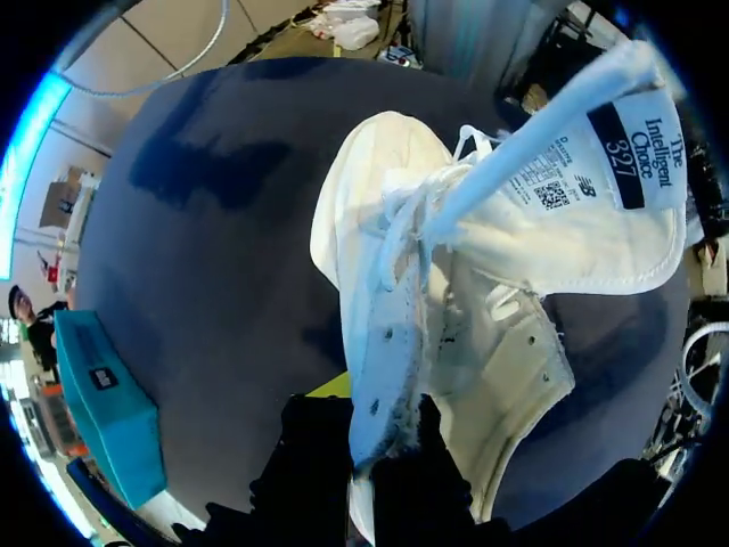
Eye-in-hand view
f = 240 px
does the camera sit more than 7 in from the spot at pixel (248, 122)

Yes.

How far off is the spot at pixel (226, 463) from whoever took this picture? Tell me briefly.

Close to 9.2 in.

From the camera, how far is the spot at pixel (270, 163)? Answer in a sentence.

It's 9.9 in away.

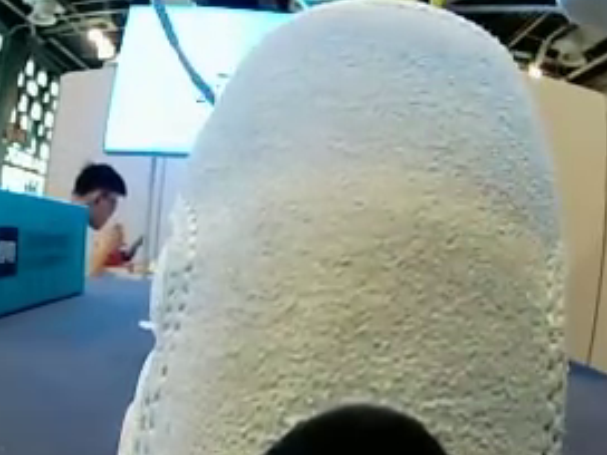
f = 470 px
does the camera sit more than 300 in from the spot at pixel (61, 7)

No.

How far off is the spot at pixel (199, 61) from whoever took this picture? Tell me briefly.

Close to 69.2 in.

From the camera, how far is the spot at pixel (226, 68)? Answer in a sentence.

It's 70.0 in away.

